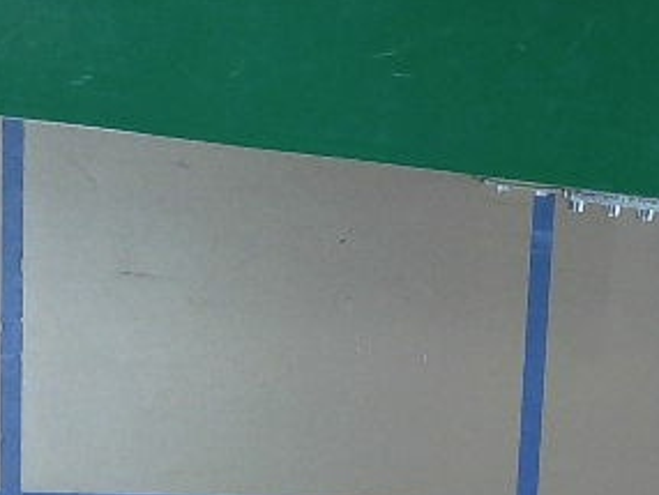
(1) Who is nearer to the camera, the point at [316, 447] or the point at [102, 54]?
Solution: point at [102, 54]
(2) I'd like the distance from the camera to the point at [471, 58]. Give it in mm. A rough figure will do. Just the number.
Solution: 412
(3) Given the point at [494, 256] and the point at [561, 61], return the one farther from the camera.
Solution: point at [494, 256]
(4) How far is the point at [316, 447] to the point at [561, 61], in mm? A rough figure will do. Just the number.
Solution: 218
(5) Is the point at [44, 314] nearer the camera than the point at [63, 113] is?
Solution: No.
(6) Any idea how far the point at [494, 256] is from the point at [471, 58], in mm? A rough figure will do. Just the number.
Solution: 115
